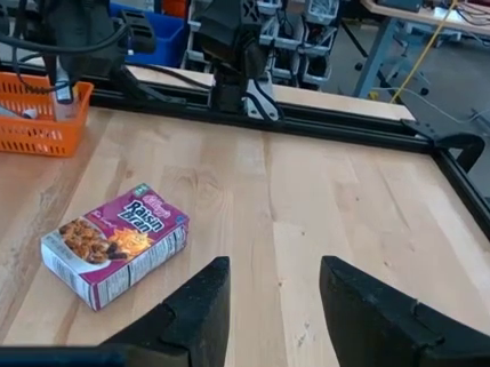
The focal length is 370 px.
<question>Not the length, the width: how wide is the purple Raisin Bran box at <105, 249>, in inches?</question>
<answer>3.1 inches</answer>
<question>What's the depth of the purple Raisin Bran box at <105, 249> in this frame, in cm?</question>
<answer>32.2 centimetres</answer>
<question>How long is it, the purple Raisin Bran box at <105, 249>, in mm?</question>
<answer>118 millimetres</answer>
